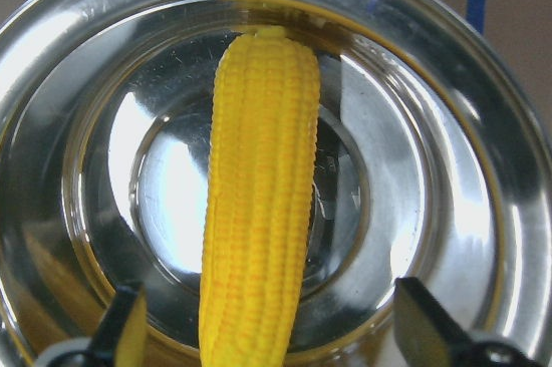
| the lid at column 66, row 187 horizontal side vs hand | Left |
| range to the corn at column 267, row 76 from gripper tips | 8.3 centimeters |
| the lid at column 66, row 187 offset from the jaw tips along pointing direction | 8.5 centimeters |
